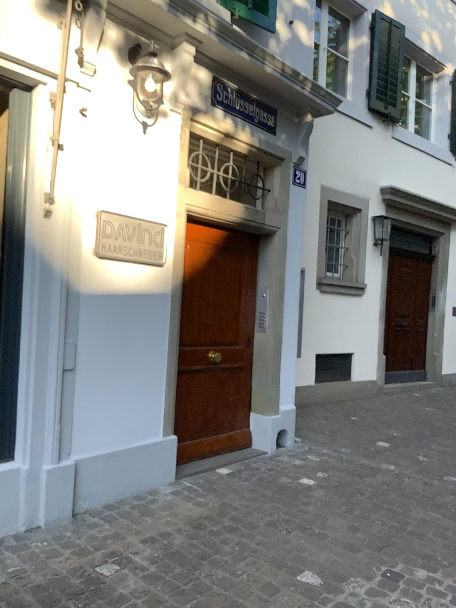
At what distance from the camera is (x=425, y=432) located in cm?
467

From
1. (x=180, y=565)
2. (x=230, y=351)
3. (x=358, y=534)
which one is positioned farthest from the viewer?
(x=230, y=351)

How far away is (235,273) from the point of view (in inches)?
169

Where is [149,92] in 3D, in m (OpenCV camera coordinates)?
(-0.50, -1.32, 3.28)

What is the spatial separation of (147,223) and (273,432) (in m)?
2.10

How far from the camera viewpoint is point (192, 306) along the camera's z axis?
3957 mm

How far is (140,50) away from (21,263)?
5.13 feet

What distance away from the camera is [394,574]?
233 cm

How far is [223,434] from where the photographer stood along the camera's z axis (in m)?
4.20

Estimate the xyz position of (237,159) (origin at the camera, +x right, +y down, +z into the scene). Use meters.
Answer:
(0.09, -1.16, 4.27)

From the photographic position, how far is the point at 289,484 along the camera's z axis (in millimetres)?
3348

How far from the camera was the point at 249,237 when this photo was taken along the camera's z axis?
4363mm

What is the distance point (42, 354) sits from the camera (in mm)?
2768

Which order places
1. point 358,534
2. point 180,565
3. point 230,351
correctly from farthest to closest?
point 230,351 > point 358,534 > point 180,565

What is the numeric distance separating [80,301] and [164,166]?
1.11 m

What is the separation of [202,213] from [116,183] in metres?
0.91

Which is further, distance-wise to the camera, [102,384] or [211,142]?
[211,142]

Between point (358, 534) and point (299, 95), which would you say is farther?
point (299, 95)

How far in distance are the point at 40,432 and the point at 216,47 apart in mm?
2745

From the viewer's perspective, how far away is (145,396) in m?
3.35

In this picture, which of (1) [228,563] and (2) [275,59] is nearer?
(1) [228,563]

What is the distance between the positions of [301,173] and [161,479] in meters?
2.85

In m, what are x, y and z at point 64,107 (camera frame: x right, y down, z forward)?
(-0.91, -1.06, 2.82)
